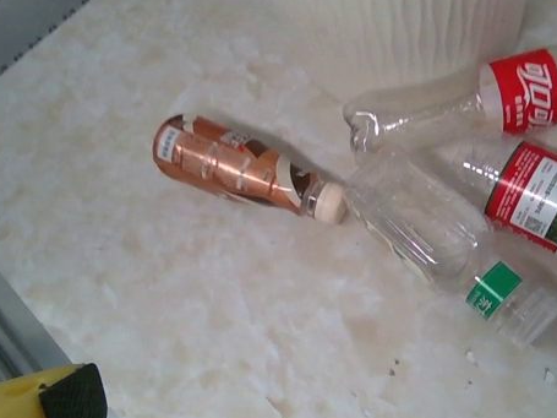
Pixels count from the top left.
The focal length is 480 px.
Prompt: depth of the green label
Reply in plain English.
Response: About 302 mm from the camera.

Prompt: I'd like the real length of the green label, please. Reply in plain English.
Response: It's 33 mm long.

